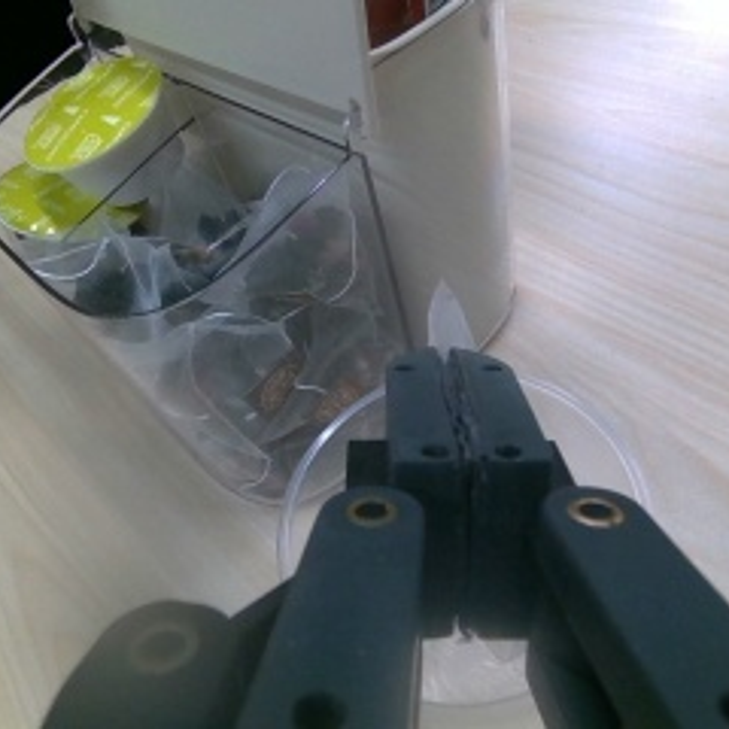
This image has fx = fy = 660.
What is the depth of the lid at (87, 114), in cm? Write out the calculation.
Physical size ~ 5.2 cm
Edge pixels: (25, 157), (156, 69)
Size in the image = sqrt((156 - 25)**2 + (157 - 69)**2) = 158 px
Distance = focal length * physical size / size in the image = 660 * 5.2 / 158 = 21.7 cm
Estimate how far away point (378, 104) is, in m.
0.159
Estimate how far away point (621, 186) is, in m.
0.312
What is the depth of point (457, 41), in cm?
16.8
